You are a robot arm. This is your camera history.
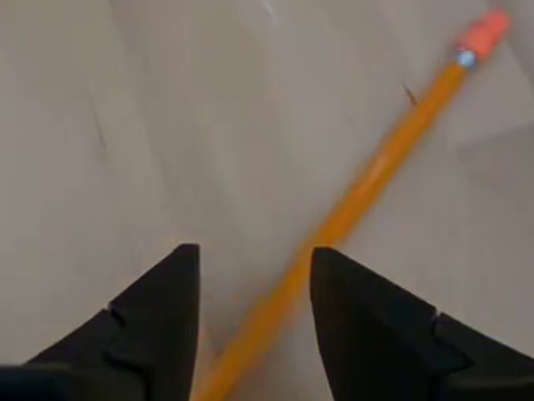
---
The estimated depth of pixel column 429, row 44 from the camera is 180 mm.
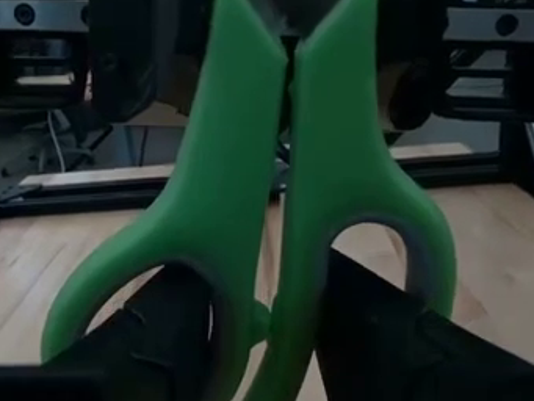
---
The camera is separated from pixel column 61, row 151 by 3217 mm.
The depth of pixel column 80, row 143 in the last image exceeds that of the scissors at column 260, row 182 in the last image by 3385 mm.
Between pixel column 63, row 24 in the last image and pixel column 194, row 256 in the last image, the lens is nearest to pixel column 194, row 256 in the last image.
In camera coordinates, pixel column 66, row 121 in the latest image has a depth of 3482 mm.
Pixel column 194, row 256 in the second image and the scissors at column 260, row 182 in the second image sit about 17 mm from each other.
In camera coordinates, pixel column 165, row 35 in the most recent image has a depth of 93 mm.
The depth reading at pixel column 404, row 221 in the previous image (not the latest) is 157 mm.
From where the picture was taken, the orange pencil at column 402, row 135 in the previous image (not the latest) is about 163 mm away.
